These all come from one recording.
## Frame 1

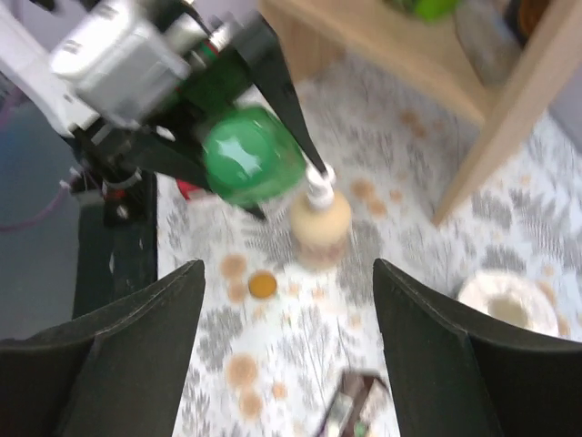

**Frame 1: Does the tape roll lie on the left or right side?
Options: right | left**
right

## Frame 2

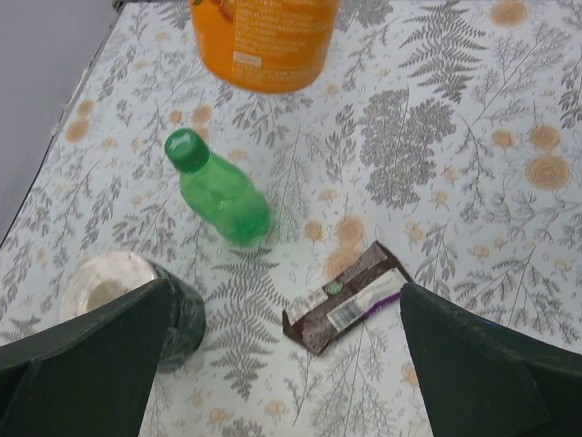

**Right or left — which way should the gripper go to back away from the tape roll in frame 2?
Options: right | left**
right

